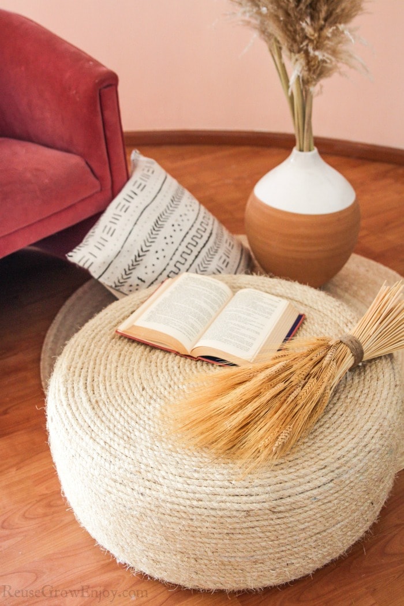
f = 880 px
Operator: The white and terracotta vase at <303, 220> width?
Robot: About 0.27 metres.
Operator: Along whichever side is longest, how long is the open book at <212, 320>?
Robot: About 0.29 metres.
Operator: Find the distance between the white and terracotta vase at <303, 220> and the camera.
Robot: About 1.76 metres.
